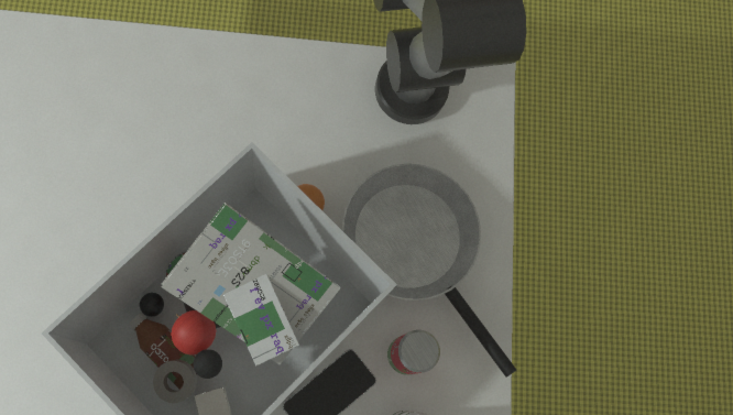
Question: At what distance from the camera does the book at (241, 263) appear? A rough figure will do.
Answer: Approx. 105 cm

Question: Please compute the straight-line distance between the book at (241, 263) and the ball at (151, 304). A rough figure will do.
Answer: Approx. 23 cm

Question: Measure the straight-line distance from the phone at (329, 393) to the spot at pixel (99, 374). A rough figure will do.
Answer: Approx. 37 cm

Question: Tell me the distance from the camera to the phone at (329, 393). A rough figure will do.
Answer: Approx. 123 cm

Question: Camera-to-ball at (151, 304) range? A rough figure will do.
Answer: Approx. 119 cm

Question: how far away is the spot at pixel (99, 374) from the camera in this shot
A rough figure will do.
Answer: Approx. 108 cm

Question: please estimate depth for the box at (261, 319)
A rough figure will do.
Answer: Approx. 106 cm

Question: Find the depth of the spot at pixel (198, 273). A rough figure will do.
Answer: Approx. 104 cm

